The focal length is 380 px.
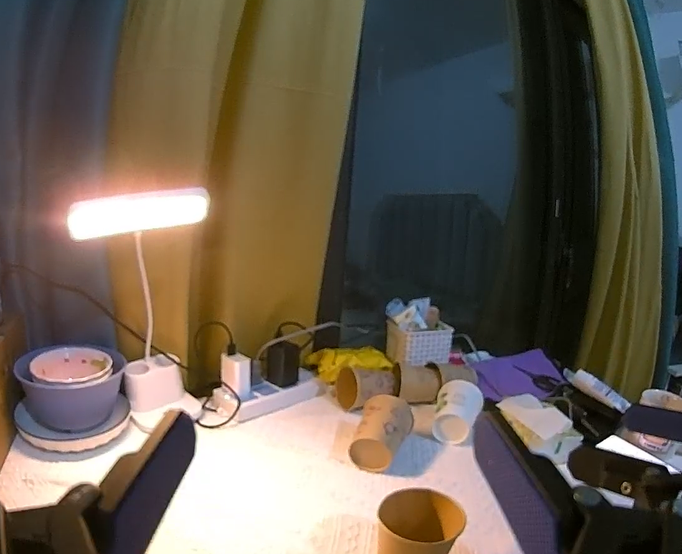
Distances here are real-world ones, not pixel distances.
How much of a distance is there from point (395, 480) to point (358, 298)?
0.454m

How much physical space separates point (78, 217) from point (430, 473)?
1.586 ft

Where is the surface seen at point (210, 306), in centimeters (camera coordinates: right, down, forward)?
(-19.9, 4.2, 56.0)

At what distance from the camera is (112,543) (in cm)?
5.5

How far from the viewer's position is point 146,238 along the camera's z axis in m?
0.455

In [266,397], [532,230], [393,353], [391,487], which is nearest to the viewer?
[391,487]

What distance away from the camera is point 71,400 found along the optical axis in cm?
34.6

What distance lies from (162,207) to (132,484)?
34.7 cm

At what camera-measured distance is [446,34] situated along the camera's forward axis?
0.948 meters

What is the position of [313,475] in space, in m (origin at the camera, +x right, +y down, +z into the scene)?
(-0.031, 0.229, 0.398)

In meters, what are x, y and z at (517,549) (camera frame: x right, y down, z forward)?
(0.175, 0.258, 0.269)

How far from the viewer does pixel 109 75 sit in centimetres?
38.3

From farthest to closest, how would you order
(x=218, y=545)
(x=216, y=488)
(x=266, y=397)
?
(x=266, y=397), (x=216, y=488), (x=218, y=545)

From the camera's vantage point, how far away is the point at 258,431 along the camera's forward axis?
1.589ft

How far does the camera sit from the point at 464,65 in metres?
0.996

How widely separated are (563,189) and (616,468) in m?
1.177

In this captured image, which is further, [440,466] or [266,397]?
[266,397]

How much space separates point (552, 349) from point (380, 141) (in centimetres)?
85.2

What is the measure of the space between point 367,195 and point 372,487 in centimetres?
59.7

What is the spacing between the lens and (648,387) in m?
0.875

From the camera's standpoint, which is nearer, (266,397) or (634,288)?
(266,397)

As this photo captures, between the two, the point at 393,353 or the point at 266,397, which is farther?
the point at 393,353

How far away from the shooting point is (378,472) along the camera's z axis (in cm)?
41.0
